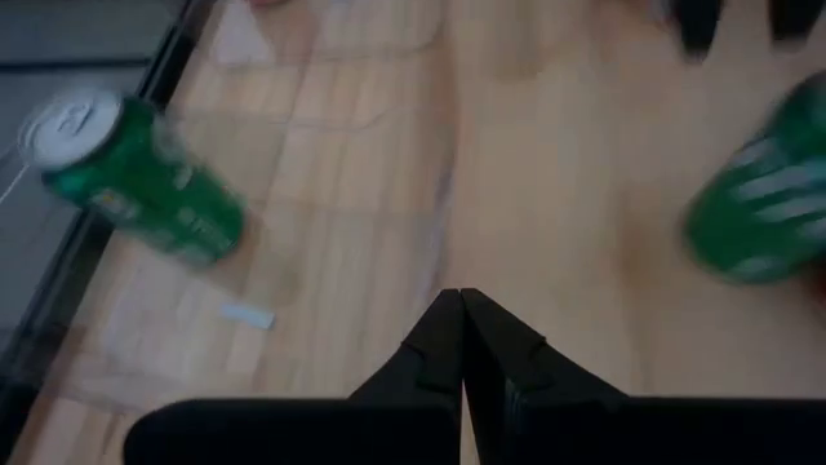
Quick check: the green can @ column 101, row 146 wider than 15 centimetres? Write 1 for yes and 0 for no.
0
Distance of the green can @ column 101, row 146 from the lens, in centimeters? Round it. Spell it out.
twenty centimetres
